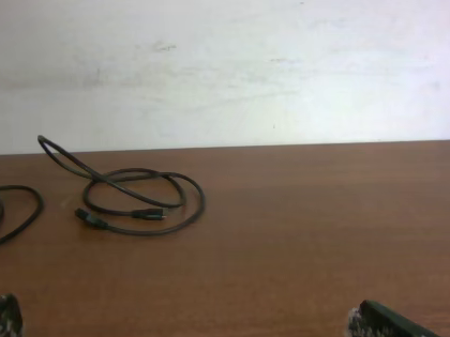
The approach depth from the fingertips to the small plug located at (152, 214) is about 314 millimeters.
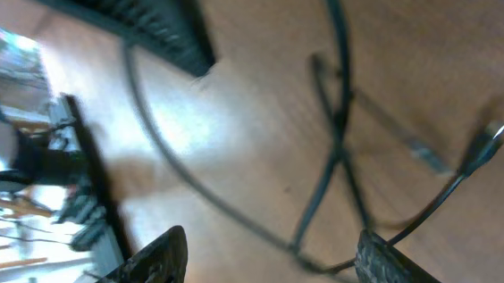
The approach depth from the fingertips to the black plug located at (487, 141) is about 154 millimeters.
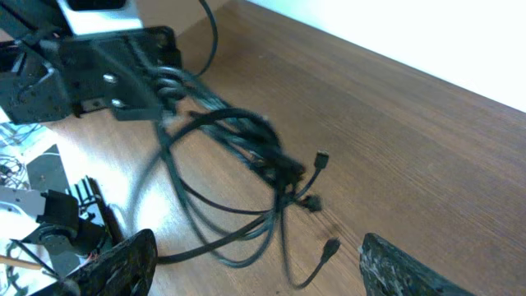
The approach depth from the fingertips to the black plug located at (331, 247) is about 264 millimeters.
